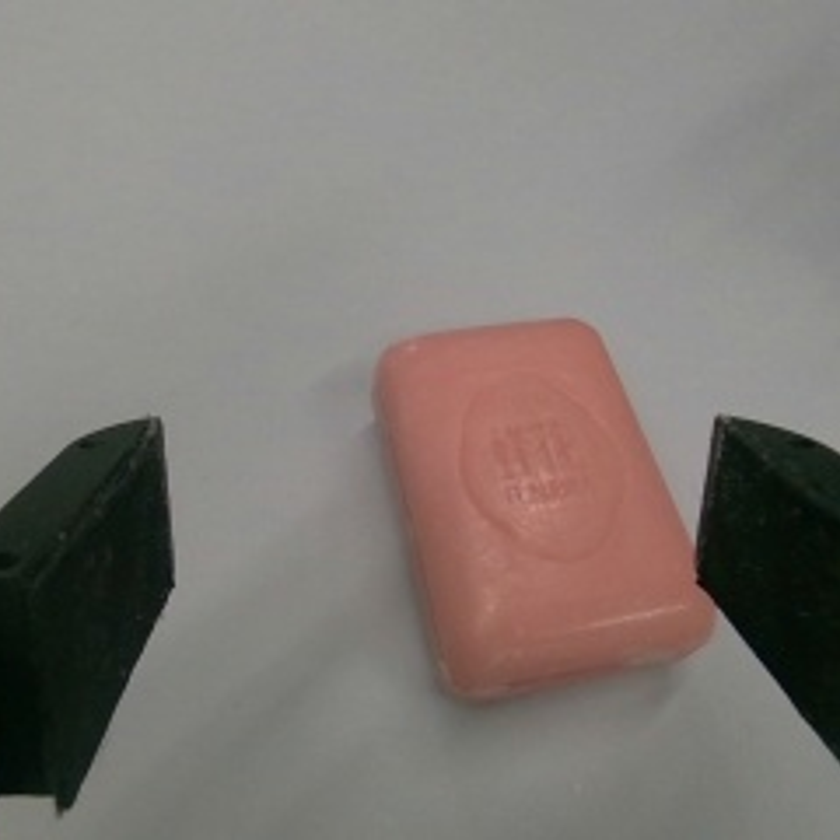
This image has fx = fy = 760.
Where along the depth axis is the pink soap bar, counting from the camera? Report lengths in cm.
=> 13.7 centimetres.
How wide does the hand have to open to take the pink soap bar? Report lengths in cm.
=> 5.0 centimetres.
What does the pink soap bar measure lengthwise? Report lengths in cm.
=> 7.5 centimetres.
